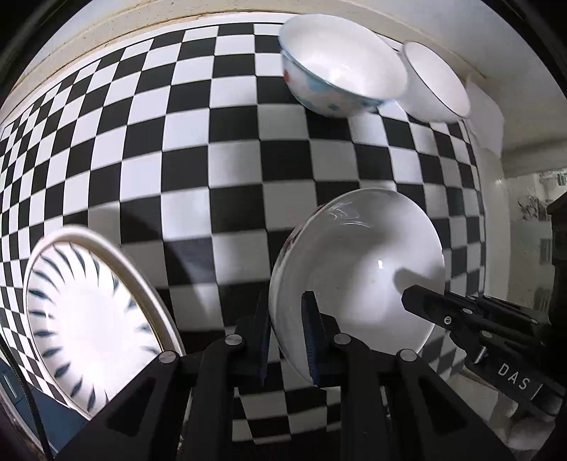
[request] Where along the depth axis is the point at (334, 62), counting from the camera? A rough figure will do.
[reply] approx. 18 cm
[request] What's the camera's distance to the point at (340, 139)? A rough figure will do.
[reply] approx. 19 cm
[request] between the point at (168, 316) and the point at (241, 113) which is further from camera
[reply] the point at (241, 113)
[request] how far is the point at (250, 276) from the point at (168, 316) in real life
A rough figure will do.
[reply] approx. 7 cm
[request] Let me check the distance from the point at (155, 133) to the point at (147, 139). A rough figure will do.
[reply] approx. 1 cm
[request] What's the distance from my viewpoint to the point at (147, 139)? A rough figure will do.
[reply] approx. 16 cm
